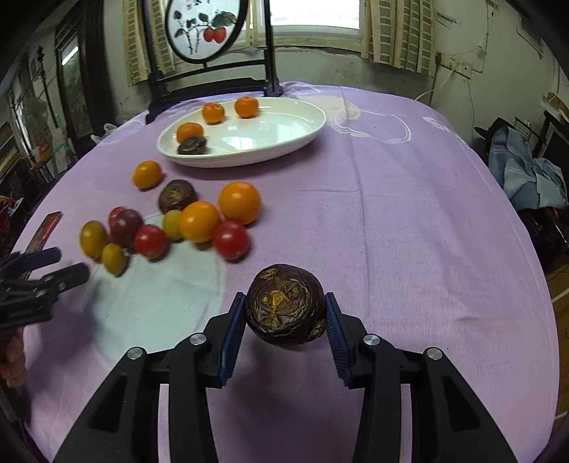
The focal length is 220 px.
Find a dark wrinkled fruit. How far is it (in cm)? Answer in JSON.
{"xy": [284, 309], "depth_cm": 10.2}
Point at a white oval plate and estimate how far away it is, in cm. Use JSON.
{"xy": [284, 142], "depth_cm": 21.7}
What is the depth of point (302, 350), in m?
0.12
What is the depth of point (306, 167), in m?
0.25
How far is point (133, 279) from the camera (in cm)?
15.9
